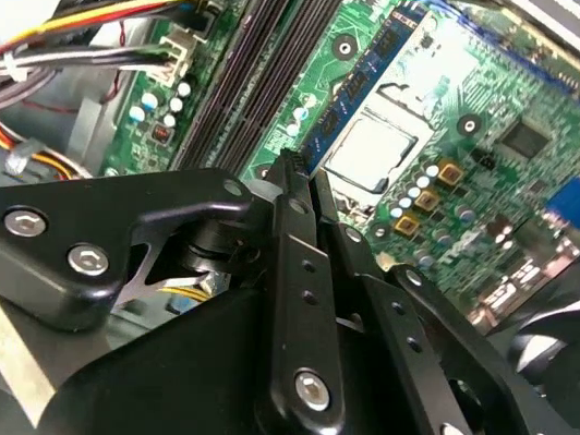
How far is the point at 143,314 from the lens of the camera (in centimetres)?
30.5

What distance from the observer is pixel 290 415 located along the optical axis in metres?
0.061

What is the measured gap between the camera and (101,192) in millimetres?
87

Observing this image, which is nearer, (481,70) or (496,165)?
(481,70)

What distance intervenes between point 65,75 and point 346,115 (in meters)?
0.157

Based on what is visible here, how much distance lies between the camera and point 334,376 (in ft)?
0.233

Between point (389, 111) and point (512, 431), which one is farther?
point (389, 111)

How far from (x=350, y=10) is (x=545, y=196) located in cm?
14.8

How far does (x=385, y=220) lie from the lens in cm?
25.0

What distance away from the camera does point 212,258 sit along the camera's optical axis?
0.113 m

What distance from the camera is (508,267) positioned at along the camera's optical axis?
0.267 m

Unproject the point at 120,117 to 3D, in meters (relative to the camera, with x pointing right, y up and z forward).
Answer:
(-0.090, 0.053, 0.222)

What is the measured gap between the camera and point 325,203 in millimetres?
142

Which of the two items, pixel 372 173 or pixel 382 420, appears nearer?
pixel 382 420

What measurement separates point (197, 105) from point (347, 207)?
97mm

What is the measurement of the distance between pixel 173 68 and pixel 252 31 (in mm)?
39

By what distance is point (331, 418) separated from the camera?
0.210 feet

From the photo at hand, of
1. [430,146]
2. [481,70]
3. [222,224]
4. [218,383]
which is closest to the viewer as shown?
[218,383]

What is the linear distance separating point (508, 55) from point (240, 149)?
0.134 m

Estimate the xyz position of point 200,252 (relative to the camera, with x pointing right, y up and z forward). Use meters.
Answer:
(-0.024, -0.009, 0.112)

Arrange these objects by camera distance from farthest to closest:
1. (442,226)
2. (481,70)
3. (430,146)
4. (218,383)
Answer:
1. (442,226)
2. (430,146)
3. (481,70)
4. (218,383)

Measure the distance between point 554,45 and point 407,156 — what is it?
96 mm

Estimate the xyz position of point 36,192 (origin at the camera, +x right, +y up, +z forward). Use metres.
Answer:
(-0.047, 0.005, 0.078)
